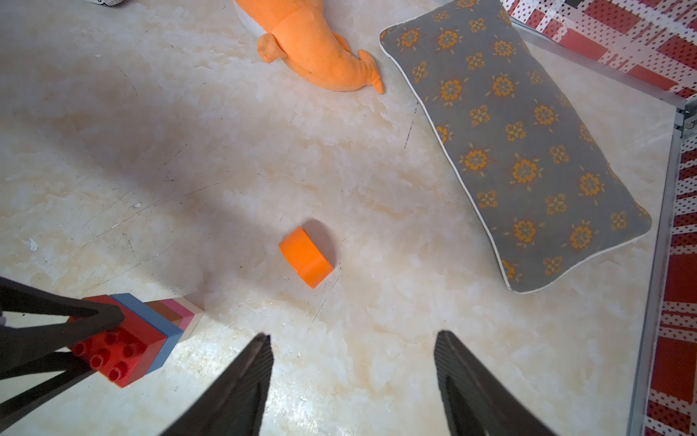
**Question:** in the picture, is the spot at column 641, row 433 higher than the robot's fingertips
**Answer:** No

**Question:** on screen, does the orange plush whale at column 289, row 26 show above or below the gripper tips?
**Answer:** Above

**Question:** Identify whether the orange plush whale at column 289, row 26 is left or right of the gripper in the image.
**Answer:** Left

